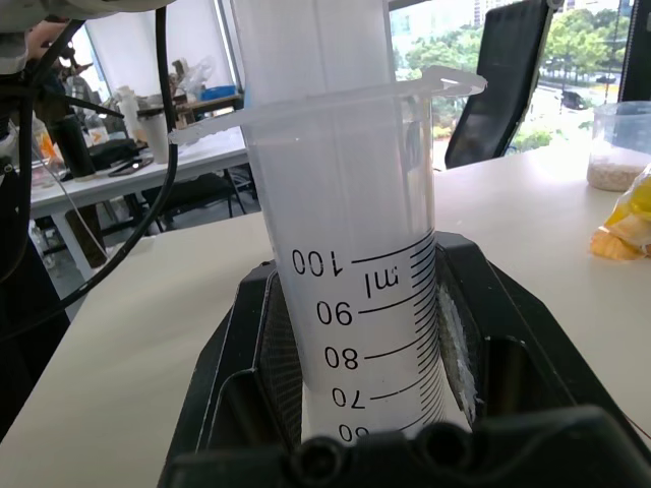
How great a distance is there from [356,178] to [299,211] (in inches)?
0.45

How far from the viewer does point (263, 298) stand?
0.076 meters

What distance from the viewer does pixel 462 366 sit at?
0.069 m

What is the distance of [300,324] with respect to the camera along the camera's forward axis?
0.079 meters

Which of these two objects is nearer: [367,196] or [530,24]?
[367,196]

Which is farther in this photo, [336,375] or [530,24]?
[530,24]

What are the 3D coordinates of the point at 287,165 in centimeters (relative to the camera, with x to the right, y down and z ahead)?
(-0.6, -1.3, 6.8)

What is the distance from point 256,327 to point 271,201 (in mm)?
23

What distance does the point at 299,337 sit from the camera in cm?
8.1

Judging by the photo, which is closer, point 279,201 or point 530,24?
point 279,201

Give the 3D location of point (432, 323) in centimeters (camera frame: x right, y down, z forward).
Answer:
(2.3, 1.6, 8.2)

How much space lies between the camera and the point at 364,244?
6.9cm

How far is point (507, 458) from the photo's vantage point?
0.053 metres

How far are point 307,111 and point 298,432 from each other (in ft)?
0.187

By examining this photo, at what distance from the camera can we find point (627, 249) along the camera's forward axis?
31.8 cm

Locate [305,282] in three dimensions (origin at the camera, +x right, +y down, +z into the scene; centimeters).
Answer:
(-0.3, 0.7, 7.4)

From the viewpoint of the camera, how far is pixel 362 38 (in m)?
0.065

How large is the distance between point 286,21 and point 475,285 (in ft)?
0.175

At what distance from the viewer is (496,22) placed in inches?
37.30

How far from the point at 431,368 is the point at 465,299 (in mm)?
26

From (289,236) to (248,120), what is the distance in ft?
0.069
